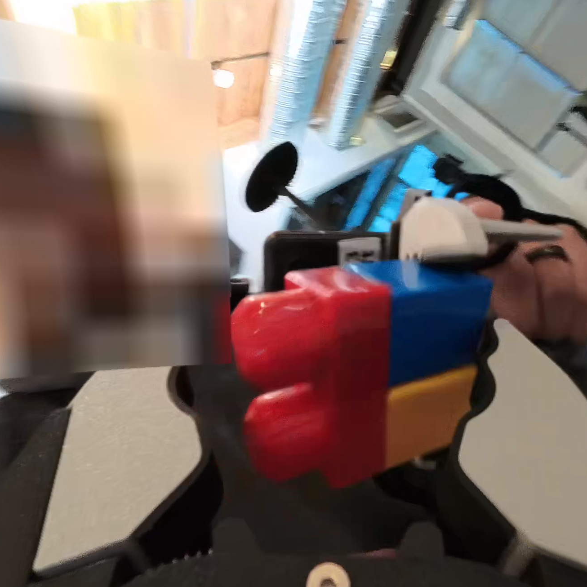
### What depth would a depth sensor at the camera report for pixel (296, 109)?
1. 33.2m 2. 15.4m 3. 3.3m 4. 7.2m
3

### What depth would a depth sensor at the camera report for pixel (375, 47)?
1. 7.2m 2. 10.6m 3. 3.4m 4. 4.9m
3

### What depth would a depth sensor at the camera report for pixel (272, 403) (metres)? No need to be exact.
0.1m

